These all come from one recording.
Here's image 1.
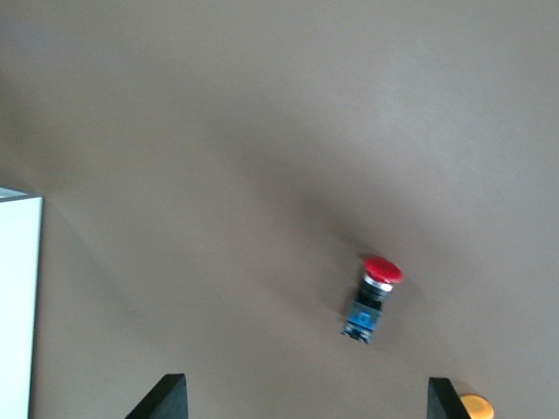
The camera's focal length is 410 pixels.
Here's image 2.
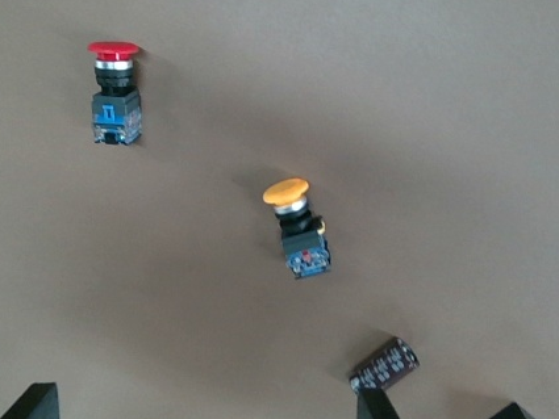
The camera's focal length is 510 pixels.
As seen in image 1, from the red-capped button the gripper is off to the left.
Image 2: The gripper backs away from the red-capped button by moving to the right.
